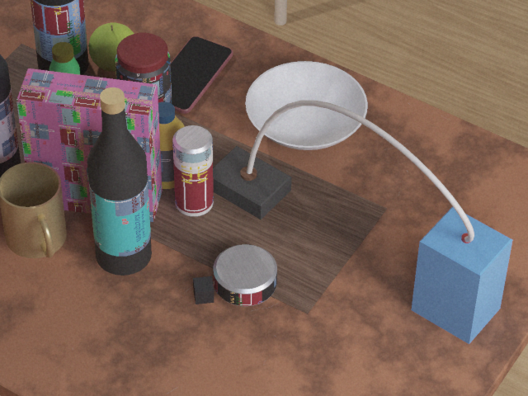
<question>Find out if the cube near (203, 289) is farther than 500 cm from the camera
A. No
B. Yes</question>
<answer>A.</answer>
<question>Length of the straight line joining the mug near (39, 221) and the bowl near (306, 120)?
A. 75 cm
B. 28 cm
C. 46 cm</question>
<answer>C.</answer>
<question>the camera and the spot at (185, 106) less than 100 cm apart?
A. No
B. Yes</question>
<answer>A.</answer>
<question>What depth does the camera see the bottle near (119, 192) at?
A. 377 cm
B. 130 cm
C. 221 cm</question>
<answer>C.</answer>
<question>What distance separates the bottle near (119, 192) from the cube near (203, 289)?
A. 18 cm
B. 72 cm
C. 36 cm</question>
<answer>A.</answer>
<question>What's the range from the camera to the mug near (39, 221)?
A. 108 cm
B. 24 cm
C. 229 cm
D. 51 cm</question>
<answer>C.</answer>
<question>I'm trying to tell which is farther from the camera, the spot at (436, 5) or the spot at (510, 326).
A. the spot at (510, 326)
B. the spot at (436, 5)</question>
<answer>B.</answer>
